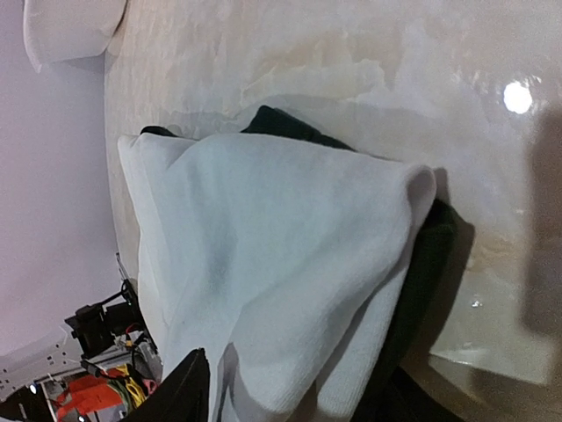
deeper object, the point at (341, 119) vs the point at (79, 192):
the point at (79, 192)
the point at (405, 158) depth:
0.08 metres
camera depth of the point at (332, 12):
0.09 metres
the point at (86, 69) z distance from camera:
0.53 metres
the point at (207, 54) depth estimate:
0.16 metres
